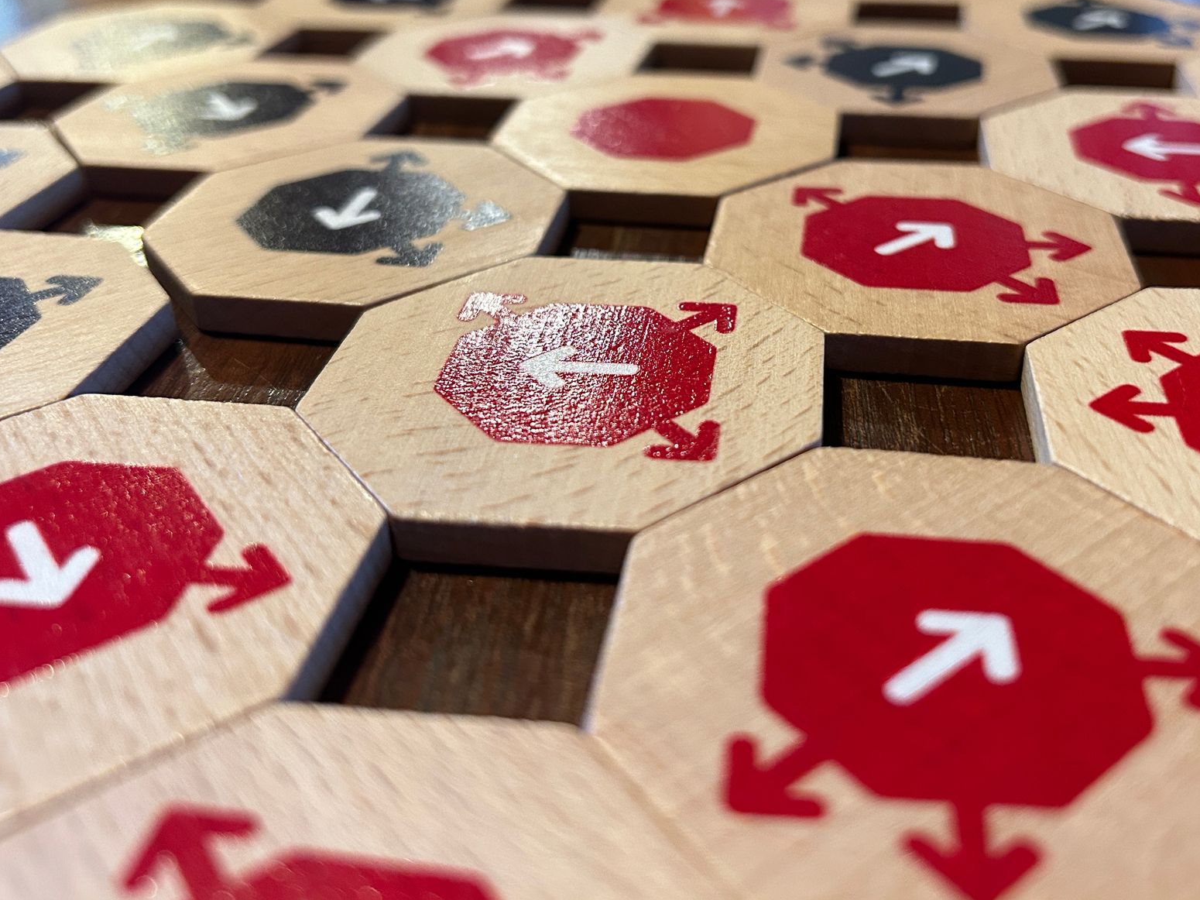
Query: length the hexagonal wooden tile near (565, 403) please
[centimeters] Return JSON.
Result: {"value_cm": 4.0}
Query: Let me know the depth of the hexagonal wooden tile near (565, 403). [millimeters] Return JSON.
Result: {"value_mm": 101}
